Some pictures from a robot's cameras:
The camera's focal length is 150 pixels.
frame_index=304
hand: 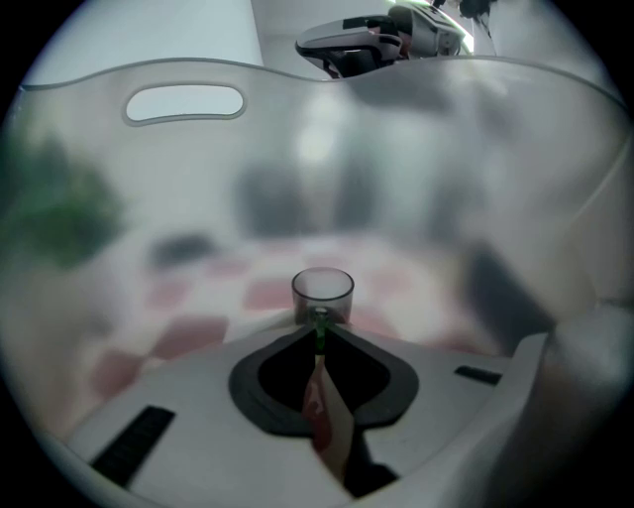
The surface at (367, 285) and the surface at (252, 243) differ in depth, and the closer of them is the surface at (367, 285).
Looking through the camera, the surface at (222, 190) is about 23.5 cm away.
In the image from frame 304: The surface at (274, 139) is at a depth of 22.0 cm.
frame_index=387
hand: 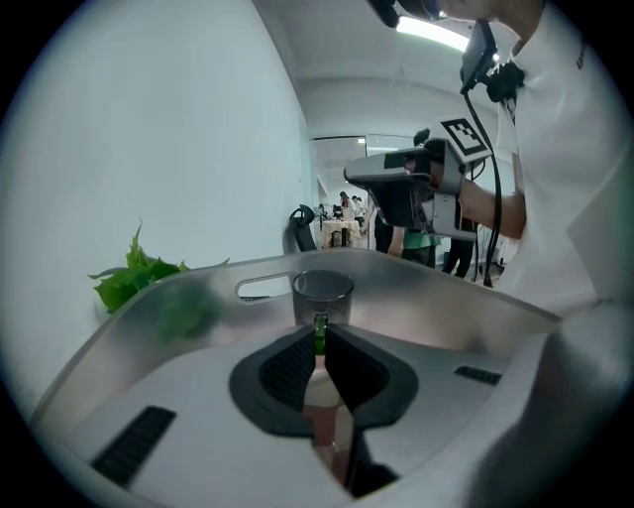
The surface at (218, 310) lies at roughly 15.5 cm from the camera.
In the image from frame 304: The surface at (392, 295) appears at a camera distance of 20.0 cm.
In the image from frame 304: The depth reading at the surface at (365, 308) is 18.1 cm.
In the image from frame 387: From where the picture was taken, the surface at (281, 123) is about 97.3 cm away.
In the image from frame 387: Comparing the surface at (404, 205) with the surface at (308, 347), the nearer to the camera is the surface at (308, 347).
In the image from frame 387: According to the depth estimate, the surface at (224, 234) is 46.7 cm from the camera.
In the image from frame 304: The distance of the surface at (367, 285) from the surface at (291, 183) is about 22.2 cm.
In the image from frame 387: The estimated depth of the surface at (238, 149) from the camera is 50.5 cm.
